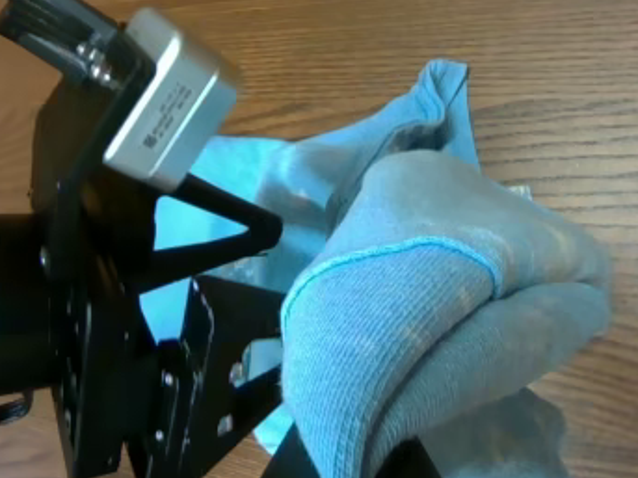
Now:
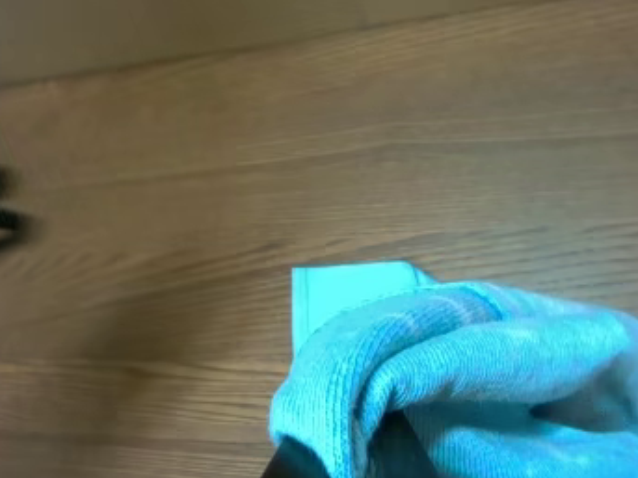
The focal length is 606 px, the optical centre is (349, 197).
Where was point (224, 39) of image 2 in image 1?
out of view
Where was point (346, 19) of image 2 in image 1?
out of view
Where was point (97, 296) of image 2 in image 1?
hidden
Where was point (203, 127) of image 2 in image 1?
out of view
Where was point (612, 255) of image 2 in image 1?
out of view
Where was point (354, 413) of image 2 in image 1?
on the gripper
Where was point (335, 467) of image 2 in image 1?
on the gripper
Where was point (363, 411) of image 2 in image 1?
on the gripper
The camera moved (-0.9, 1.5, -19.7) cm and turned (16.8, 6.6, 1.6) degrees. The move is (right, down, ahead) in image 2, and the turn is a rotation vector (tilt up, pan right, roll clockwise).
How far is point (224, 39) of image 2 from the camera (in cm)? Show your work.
Match in image 1: out of view, so can't triangulate
Depth ≈ 72.8 cm
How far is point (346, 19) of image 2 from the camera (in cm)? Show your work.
Match in image 1: out of view, so can't triangulate
Depth ≈ 68.6 cm
